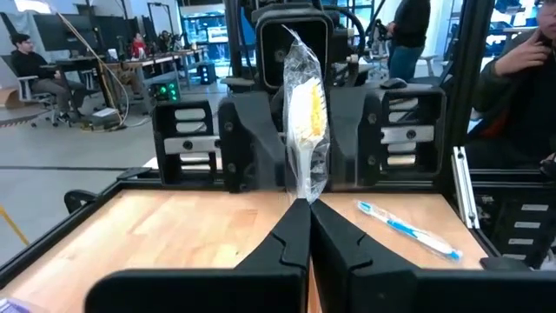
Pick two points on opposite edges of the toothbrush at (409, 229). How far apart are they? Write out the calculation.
Real span ~ 19.1 cm
Edge pixels: (357, 201), (459, 257)
Span in the image = sqrt((459 - 357)**2 + (257 - 201)**2) = 116 px
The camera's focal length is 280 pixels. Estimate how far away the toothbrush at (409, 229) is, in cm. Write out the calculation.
Distance = focal length * real span / span in the image = 280 * 19.1 / 116 = 46.1 cm
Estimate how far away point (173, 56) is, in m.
4.700
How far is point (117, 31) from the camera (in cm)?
416.1
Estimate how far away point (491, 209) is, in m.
0.578
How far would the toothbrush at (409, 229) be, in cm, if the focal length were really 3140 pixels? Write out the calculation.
Distance = focal length * real span / span in the image = 3140 * 19.1 / 116 = 517.0 cm
